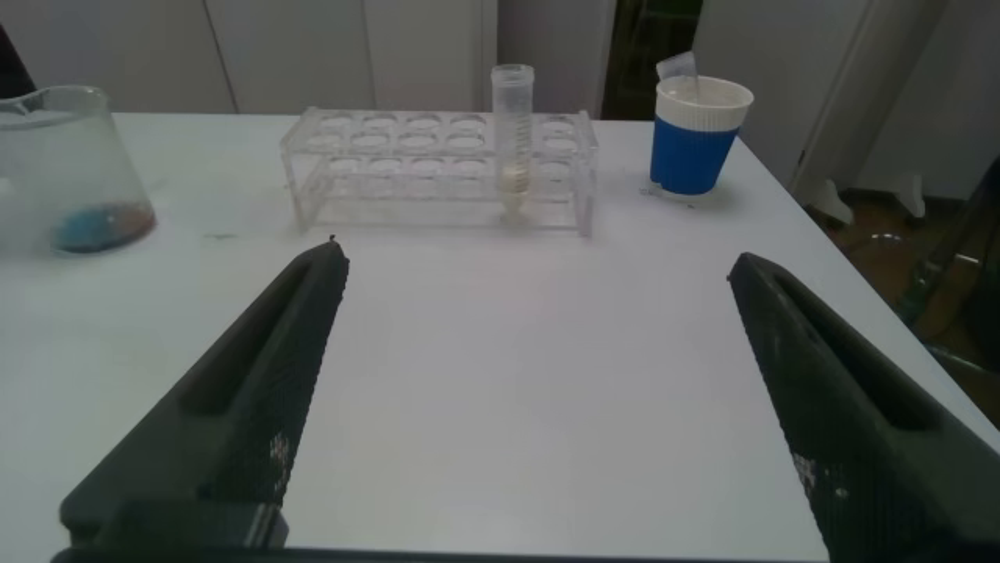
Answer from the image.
The distance from the camera to the cup located at x=703, y=107 is 40 cm.
The object referred to as the cup located at x=703, y=107 is roughly 10 cm long.
Side to side, the width of the cup located at x=703, y=107 is about 6 cm.
